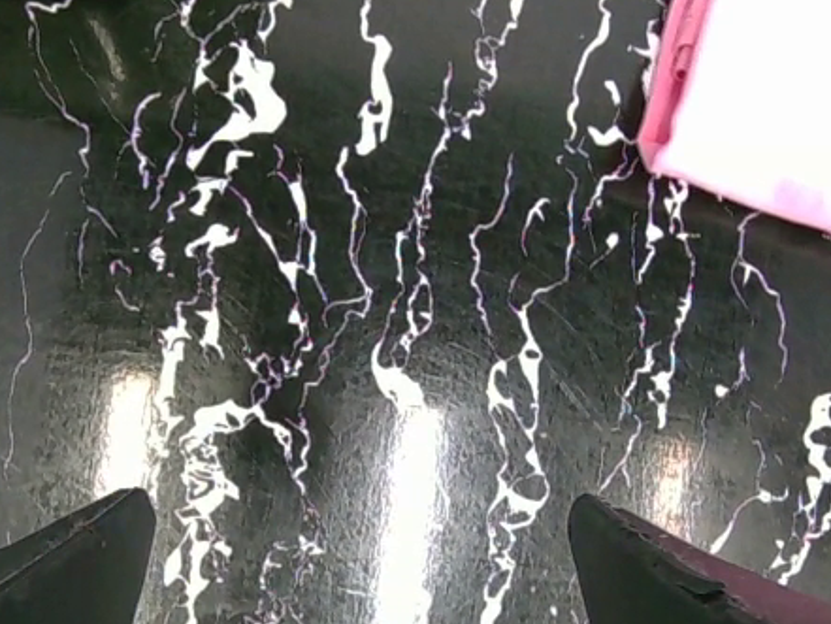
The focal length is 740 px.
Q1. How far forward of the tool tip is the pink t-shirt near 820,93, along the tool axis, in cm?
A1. Looks like 23.2 centimetres.

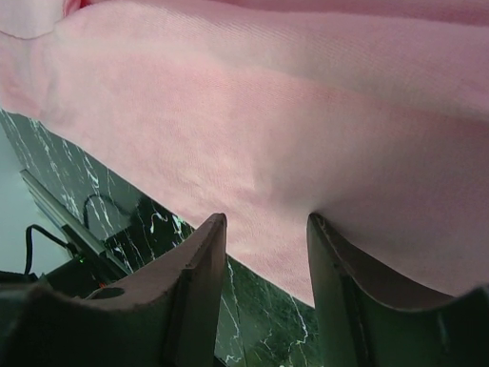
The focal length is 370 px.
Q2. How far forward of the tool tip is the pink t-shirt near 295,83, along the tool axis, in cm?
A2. Looks like 2.2 centimetres.

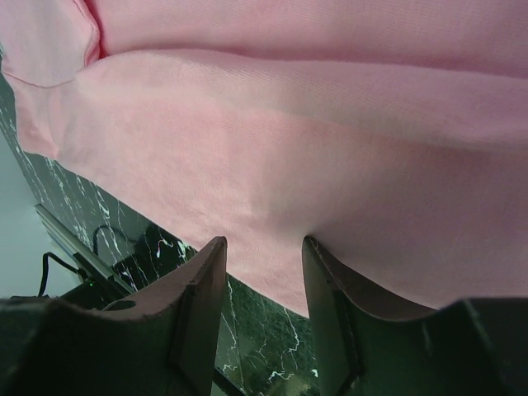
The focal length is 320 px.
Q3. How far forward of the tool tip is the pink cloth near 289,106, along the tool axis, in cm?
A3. Looks like 1.9 centimetres.

